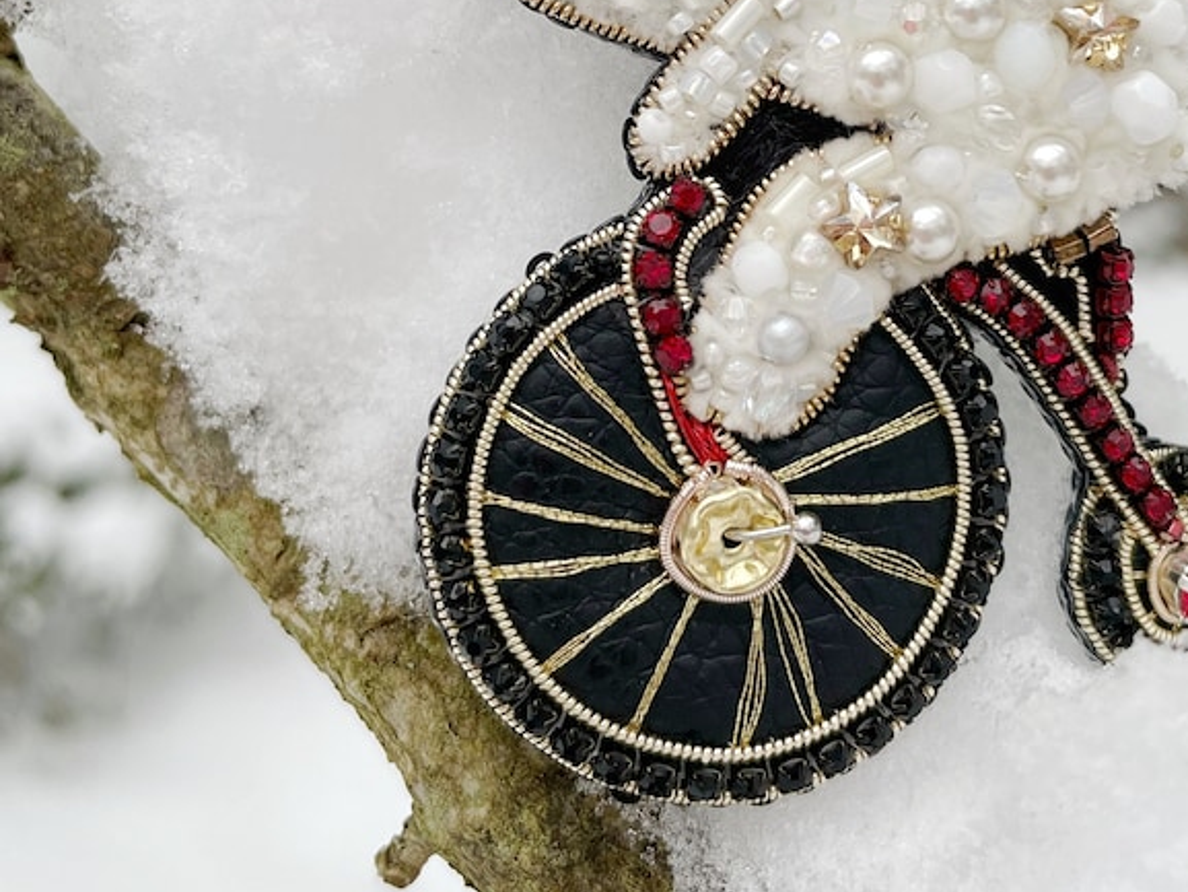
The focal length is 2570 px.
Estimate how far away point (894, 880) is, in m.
0.170
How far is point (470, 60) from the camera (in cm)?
18.1
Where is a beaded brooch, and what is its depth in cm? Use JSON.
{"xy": [822, 291], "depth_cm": 17.3}
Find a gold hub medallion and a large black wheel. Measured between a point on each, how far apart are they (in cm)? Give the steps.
Gold hub medallion: pixel (729, 532), depth ≈ 17.3 cm
Large black wheel: pixel (707, 546), depth ≈ 17.3 cm
Gap across the image ≈ 0.2 cm
Depth gap = 17.3 - 17.3 = 0.0 cm
Total distance = sqrt(gap across the image^2 + depth gap^2) = sqrt(0.2^2 + 0.0^2) = 0.2 cm
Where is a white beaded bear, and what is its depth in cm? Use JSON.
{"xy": [886, 38], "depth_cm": 17.4}
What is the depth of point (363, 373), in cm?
17.9
